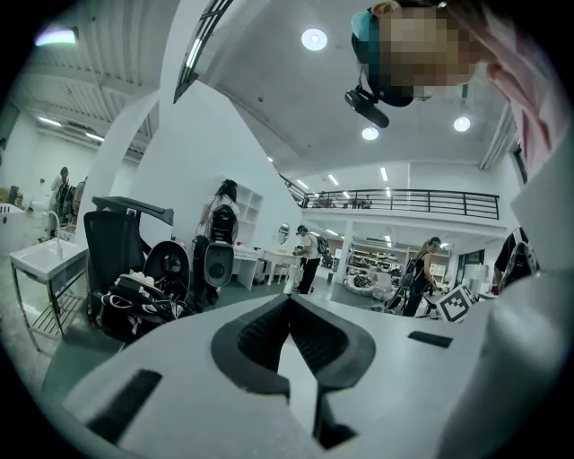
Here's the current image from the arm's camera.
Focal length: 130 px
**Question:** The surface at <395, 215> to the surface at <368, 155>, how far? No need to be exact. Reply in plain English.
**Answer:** A straight line from the surface at <395, 215> to the surface at <368, 155> would be 2.99 m long.

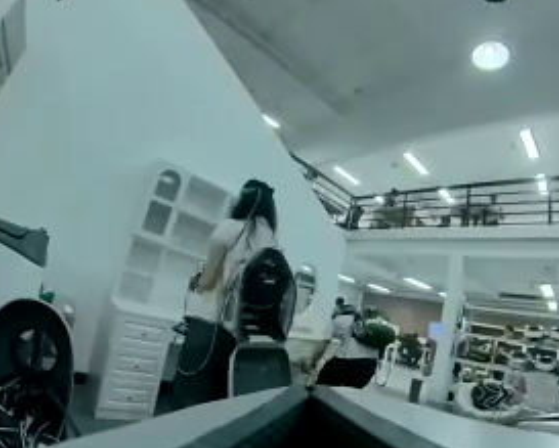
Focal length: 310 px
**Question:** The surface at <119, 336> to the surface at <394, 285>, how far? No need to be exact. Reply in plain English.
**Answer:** A straight line from the surface at <119, 336> to the surface at <394, 285> would be 5.77 m long.

